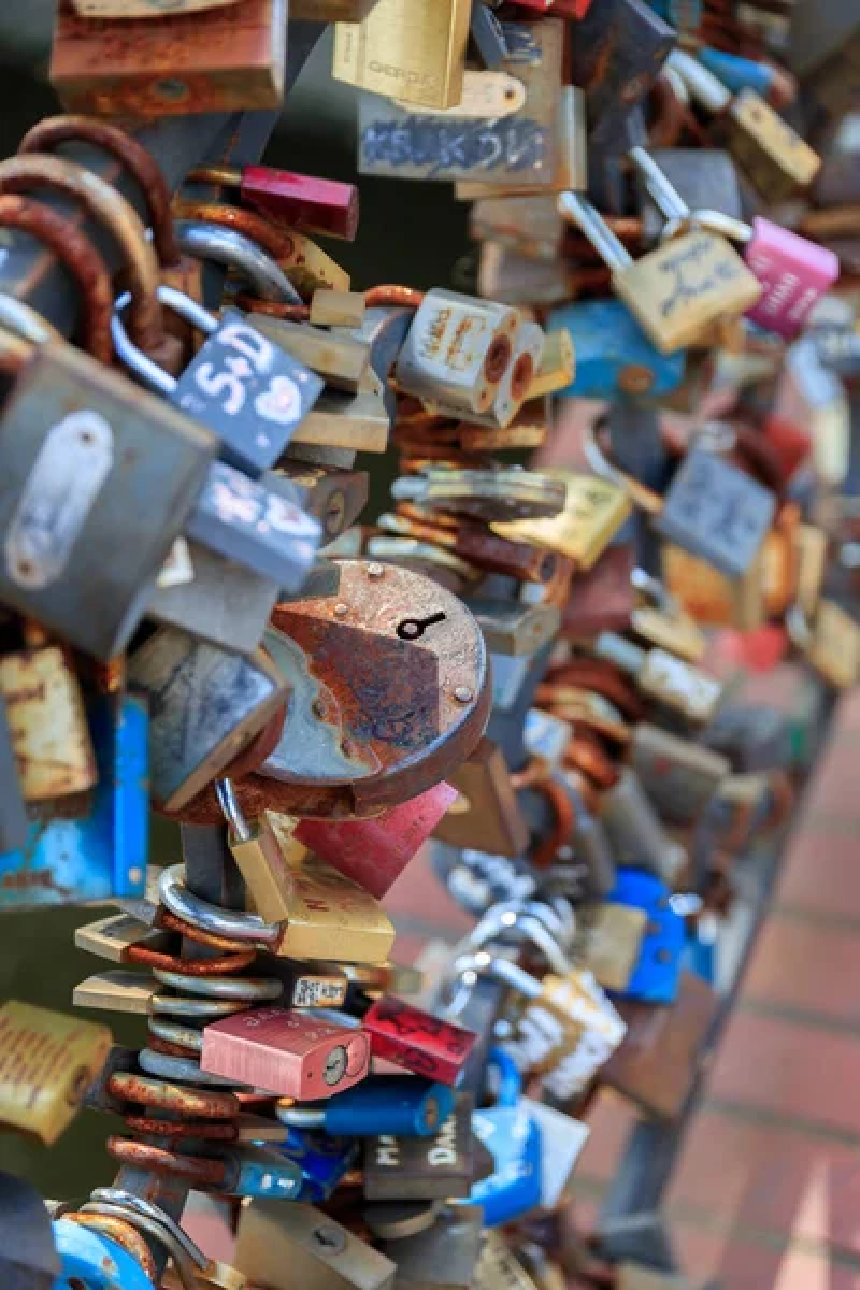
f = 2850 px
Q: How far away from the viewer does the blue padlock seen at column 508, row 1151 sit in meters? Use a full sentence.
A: The range from the camera to the blue padlock seen at column 508, row 1151 is 0.927 m.
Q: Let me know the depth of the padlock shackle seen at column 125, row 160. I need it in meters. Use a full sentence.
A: The distance between the camera and the padlock shackle seen at column 125, row 160 comes out to 0.633 m.
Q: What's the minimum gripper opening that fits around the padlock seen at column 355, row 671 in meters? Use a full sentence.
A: The padlock seen at column 355, row 671 is approximately 0.065 m in width.
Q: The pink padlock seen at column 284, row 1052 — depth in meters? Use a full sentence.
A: From where the picture was taken, the pink padlock seen at column 284, row 1052 is about 0.697 m away.
